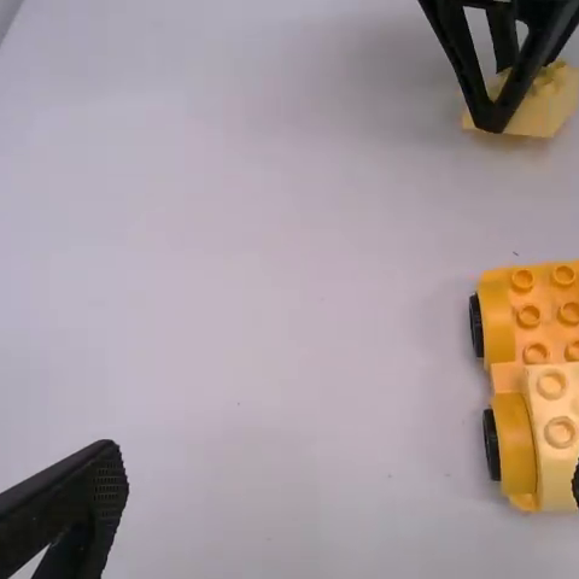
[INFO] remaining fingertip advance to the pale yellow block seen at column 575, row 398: 2.3 inches
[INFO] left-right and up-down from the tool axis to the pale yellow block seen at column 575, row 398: 3.0 inches to the right and 1.2 inches down
